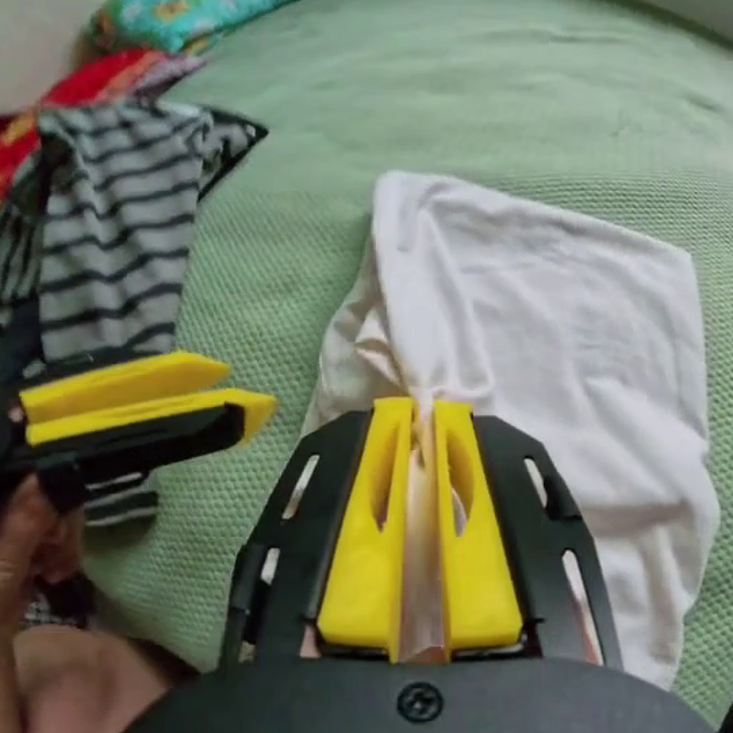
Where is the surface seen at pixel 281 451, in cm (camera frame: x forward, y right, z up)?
(29.3, -6.8, -6.5)

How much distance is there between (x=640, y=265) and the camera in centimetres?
28.2

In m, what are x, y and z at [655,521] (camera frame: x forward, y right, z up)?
(0.193, 0.196, -0.103)

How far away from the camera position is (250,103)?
53.1 cm

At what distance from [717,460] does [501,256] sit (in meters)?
0.25

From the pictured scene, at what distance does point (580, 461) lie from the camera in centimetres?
22.7

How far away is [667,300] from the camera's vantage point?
10.32 inches

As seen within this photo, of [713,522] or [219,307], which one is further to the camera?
[219,307]

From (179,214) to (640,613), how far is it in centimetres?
55.5

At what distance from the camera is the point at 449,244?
317mm

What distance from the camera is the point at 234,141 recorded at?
421mm

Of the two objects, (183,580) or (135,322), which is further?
(135,322)

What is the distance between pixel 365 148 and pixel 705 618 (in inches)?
21.95

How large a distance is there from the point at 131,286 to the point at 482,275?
34.6 cm

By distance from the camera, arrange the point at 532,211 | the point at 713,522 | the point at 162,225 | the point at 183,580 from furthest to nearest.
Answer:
the point at 162,225, the point at 532,211, the point at 183,580, the point at 713,522

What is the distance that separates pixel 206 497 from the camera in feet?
0.96

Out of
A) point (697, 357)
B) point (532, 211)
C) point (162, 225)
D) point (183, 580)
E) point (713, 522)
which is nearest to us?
point (713, 522)

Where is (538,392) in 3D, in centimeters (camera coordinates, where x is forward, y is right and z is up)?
(26.1, 12.7, -1.7)

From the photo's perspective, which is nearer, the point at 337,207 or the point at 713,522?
the point at 713,522

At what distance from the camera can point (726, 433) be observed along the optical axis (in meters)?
0.21

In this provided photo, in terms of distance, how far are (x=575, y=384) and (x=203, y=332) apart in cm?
33.6

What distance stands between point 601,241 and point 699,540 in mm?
273

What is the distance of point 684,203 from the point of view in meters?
0.30
